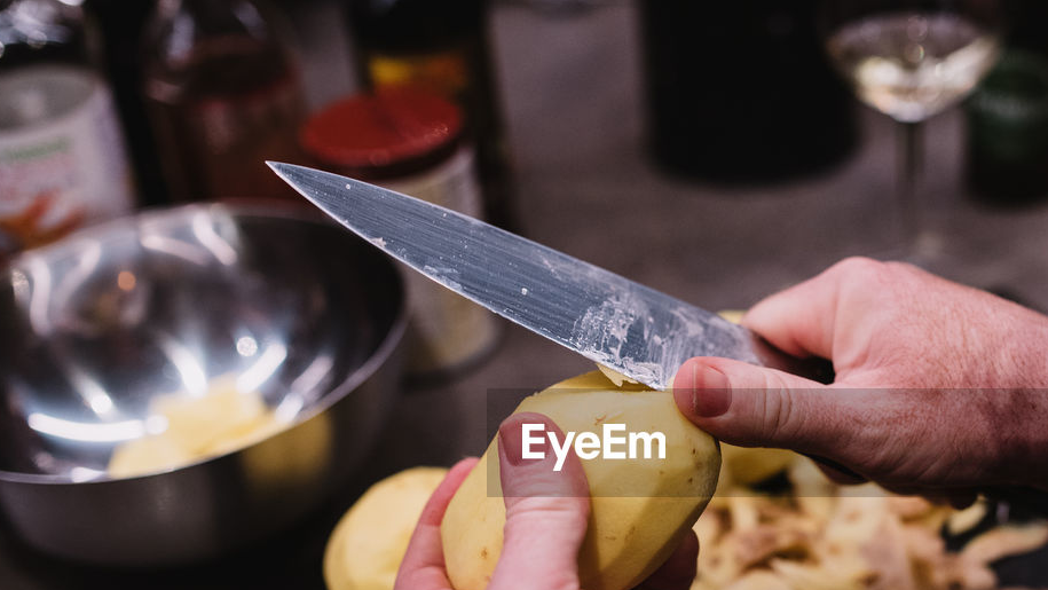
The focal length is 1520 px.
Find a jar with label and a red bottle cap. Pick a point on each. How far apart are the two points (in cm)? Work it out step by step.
Jar with label: at (427, 173), depth ≈ 68.5 cm
Red bottle cap: at (383, 132), depth ≈ 68.4 cm
Offset in the image plane ≈ 2.7 cm
Depth offset = 68.5 - 68.4 = 0.1 cm
Distance = sqrt(offset in the image plane^2 + depth offset^2) = sqrt(2.7^2 + 0.1^2) = 2.7 cm
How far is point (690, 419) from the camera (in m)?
0.482
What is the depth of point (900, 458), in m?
0.515
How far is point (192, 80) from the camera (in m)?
0.753
